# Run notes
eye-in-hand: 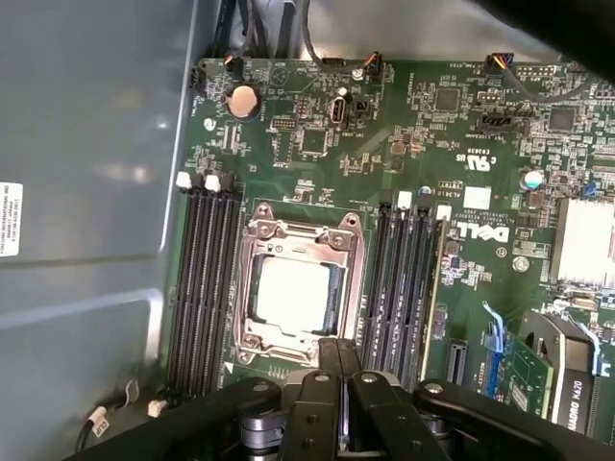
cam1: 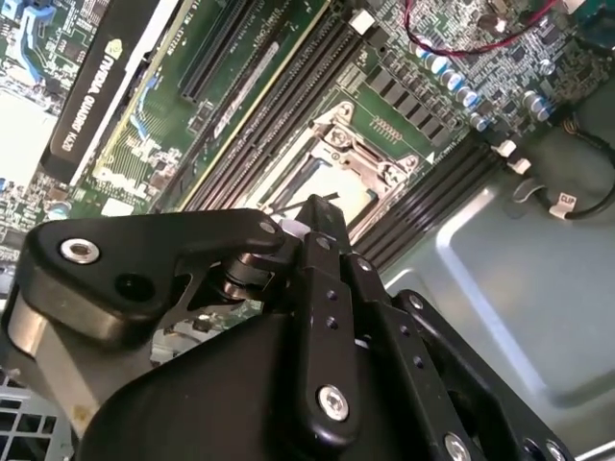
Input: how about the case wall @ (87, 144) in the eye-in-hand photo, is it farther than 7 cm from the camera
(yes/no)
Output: yes
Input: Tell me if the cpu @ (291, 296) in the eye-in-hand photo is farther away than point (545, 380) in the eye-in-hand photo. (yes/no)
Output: yes
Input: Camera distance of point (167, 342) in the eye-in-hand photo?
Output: 25.2 cm
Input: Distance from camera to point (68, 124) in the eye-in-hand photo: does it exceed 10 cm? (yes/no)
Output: yes
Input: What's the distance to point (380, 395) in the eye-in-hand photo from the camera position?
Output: 10.4 cm
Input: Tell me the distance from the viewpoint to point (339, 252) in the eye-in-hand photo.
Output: 21.8 cm
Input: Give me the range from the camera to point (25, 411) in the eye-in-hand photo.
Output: 17.4 cm
